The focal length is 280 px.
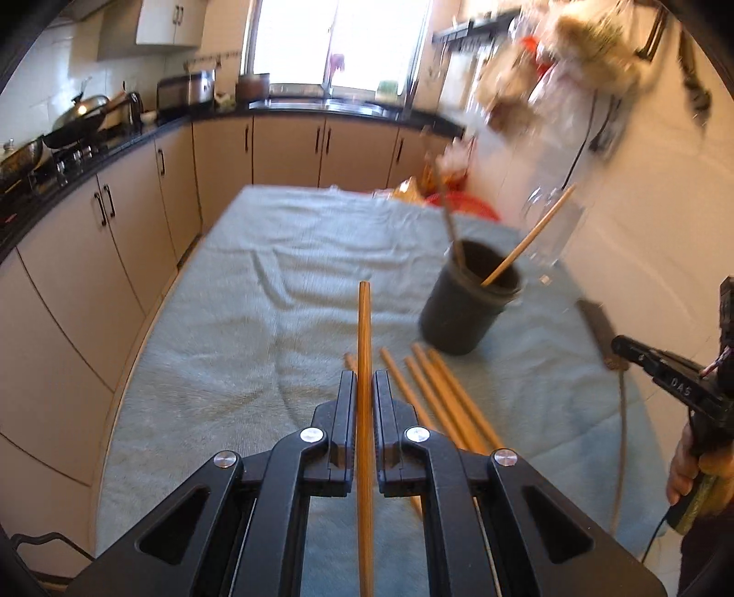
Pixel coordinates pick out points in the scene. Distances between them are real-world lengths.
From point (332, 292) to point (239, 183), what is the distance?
137.3 cm

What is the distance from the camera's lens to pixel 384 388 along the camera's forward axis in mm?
105

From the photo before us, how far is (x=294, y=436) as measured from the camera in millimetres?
76

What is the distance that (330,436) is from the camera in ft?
0.259

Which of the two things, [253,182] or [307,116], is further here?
[253,182]

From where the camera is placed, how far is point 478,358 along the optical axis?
11.70 inches

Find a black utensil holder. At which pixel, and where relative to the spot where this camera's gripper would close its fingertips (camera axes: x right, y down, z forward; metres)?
(466,307), offset (0.093, -0.034, 0.116)

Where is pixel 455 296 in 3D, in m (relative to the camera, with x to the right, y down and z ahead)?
(0.083, -0.008, 0.248)

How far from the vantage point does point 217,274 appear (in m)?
0.313

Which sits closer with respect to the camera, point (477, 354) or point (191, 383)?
point (191, 383)

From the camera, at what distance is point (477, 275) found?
0.284 metres

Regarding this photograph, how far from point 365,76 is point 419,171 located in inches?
34.26

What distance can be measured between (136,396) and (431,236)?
0.475m

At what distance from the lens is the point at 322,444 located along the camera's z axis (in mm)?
74

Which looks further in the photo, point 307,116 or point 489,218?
point 307,116

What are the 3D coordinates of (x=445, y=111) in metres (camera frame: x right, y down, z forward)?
(0.500, -1.206, 1.396)

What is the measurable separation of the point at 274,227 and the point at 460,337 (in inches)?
12.32

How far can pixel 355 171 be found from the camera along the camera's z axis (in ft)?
4.468

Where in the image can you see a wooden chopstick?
[364,331]
